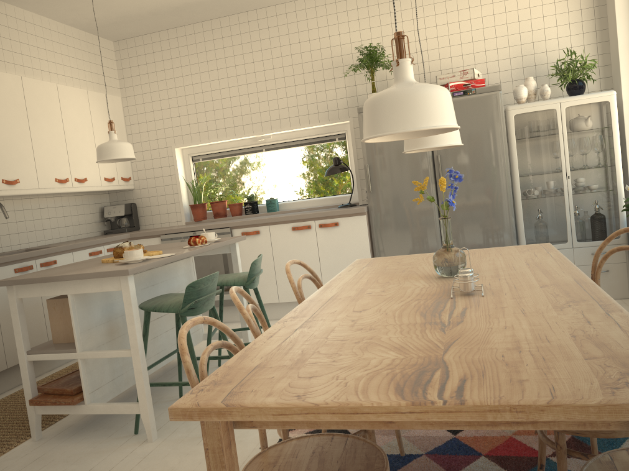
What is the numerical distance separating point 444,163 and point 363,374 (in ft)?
11.8

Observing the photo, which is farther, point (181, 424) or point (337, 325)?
point (181, 424)

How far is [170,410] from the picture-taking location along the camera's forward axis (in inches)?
40.2

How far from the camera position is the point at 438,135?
6.59ft

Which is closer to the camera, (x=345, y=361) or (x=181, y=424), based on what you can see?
(x=345, y=361)

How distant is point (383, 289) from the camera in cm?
189

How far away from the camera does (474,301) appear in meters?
1.56

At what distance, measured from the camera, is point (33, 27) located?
4.63m

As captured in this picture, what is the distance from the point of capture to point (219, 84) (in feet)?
17.8

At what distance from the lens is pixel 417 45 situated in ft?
16.0

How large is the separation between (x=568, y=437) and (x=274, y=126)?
3.89m

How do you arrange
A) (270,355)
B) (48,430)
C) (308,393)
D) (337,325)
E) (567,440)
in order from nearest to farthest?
(308,393) → (270,355) → (337,325) → (567,440) → (48,430)

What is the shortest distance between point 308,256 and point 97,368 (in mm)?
2245

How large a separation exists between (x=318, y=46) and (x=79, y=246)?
2.76 metres

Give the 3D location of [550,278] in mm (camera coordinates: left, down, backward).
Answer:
(-739, 135, -1729)

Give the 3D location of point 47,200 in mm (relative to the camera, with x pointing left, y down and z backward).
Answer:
(2442, -322, -5039)

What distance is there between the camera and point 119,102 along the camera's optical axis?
18.6ft

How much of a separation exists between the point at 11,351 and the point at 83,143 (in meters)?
2.08

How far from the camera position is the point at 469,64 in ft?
15.7

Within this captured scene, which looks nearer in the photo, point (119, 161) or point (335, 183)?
point (119, 161)

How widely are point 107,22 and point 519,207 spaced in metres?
4.01

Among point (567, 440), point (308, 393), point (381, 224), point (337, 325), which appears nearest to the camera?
point (308, 393)

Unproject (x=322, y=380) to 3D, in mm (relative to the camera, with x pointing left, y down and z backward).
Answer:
(-16, 280, -1065)
